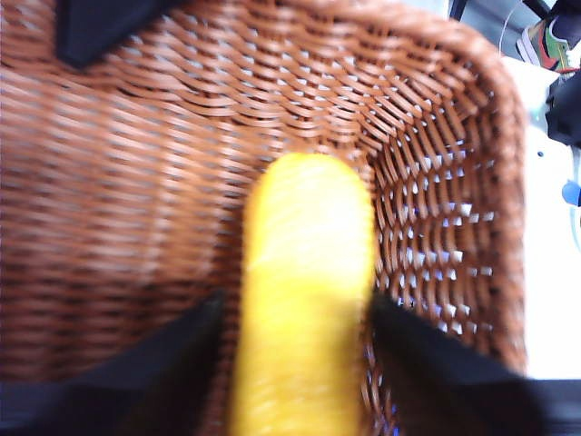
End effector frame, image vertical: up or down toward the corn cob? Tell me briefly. Up in the wrist-cam view.
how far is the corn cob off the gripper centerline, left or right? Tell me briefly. 2 mm right to line up with the corn cob.
